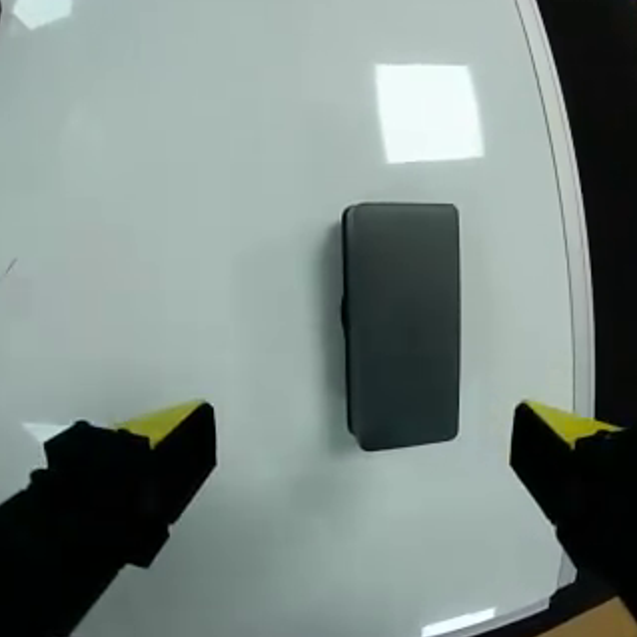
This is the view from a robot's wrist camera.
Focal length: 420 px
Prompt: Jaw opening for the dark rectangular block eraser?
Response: 5.1 cm

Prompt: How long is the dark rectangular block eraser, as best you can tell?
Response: 10.8 cm

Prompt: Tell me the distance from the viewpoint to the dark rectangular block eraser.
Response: 17.7 cm

